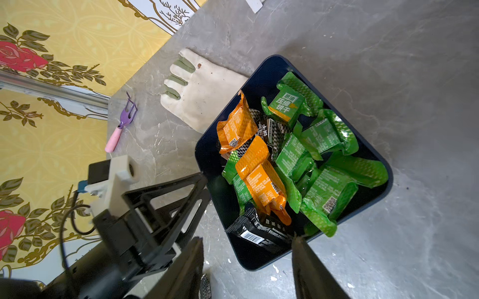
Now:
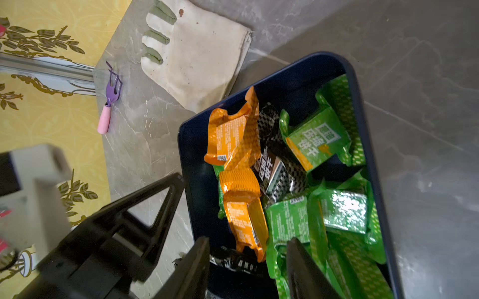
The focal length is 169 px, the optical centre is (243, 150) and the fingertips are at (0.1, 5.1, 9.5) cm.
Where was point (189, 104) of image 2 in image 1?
[201, 129]
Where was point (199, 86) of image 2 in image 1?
[210, 115]
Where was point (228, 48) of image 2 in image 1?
[233, 90]
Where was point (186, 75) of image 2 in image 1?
[200, 108]
